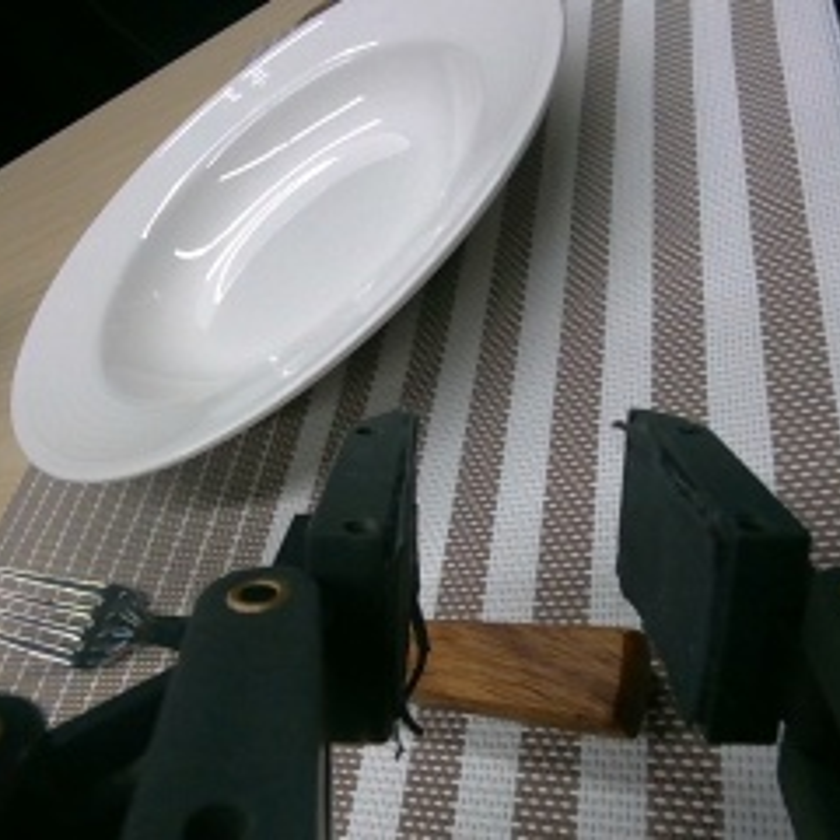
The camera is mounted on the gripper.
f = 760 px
Quick one: is the brown wooden utensil handle under 4 centimetres wide? Yes.
The brown wooden utensil handle: how long? I need it in centimetres. No need to be exact. Don't use digits. Four centimetres.
Depth of the brown wooden utensil handle from the viewer? I need it in centimetres. No need to be exact. Don't use digits. Thirteen centimetres.
